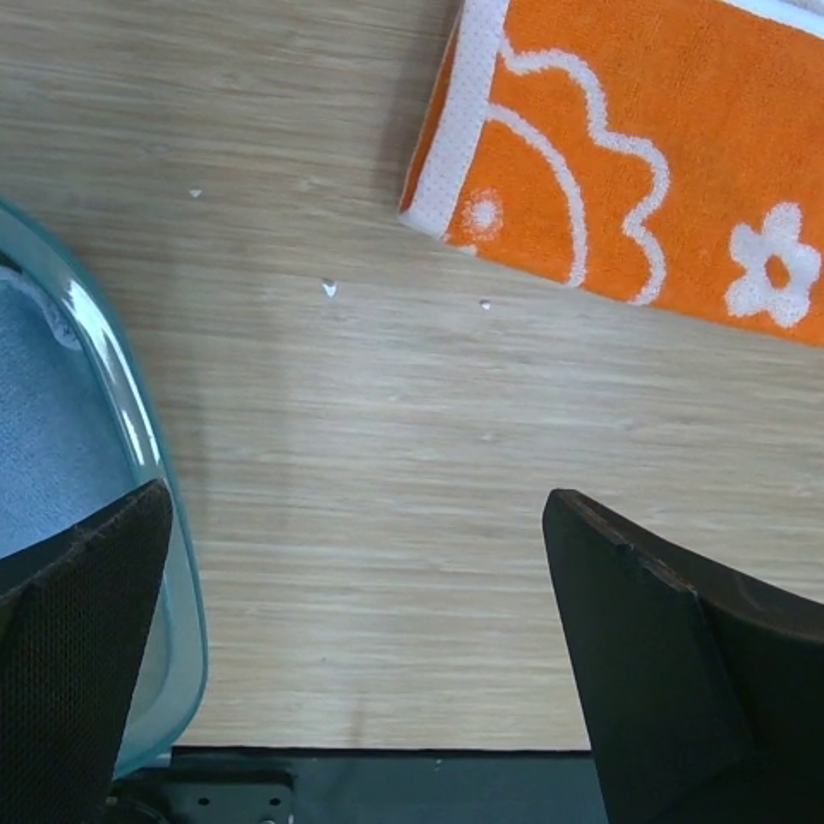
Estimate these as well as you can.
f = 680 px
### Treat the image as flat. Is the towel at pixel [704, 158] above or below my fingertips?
above

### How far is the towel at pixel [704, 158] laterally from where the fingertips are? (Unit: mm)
right 132mm

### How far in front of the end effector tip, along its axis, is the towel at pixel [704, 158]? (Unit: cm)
16.2cm

